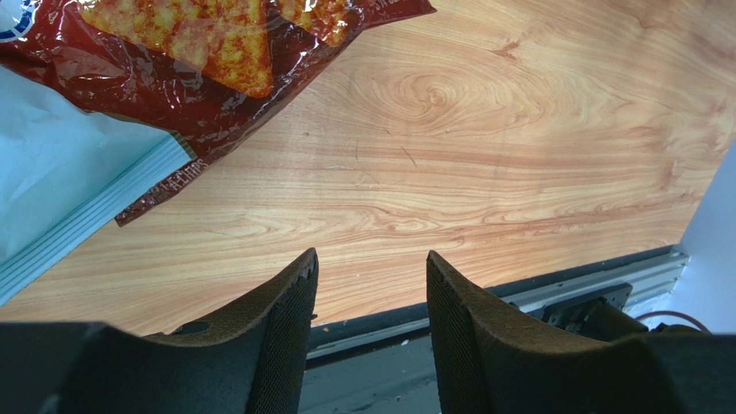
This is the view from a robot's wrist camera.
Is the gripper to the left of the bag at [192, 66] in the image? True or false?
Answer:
false
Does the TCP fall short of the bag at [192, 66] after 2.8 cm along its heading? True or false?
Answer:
true
